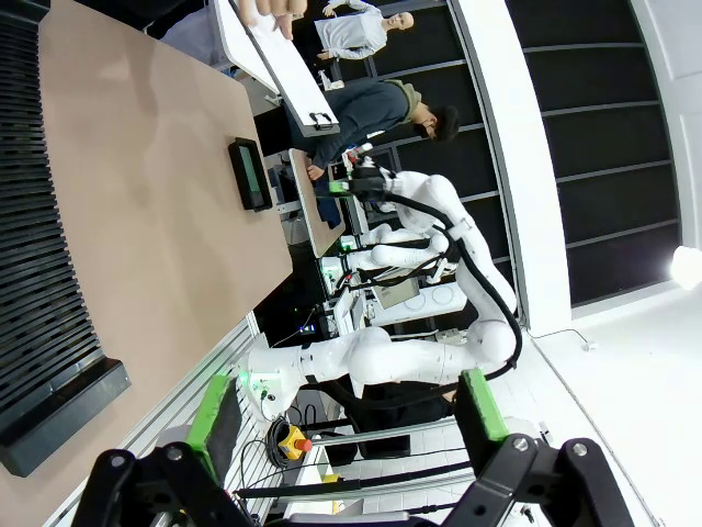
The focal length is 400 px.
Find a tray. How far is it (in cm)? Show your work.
Pixel: (250, 174)
Opposite edges: (240, 137), (259, 211)
Span in pixels = √((259 − 240)² + (211 − 137)²) = 76 px
Physical span ≈ 19.1 cm
Distance from the camera = focal length × physical span / span in pixels = 400 × 19.1 / 76 = 100.5 cm
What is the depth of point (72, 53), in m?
0.39
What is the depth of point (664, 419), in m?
2.44
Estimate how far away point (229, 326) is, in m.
0.73
